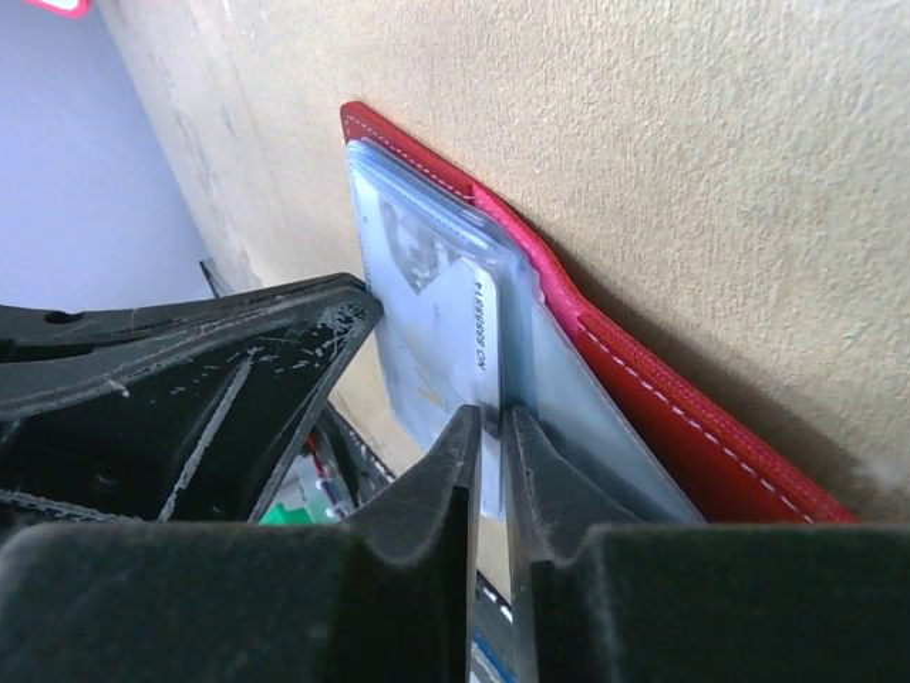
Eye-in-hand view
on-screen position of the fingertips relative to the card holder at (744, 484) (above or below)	Above
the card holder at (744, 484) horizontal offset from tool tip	Right by 37 mm
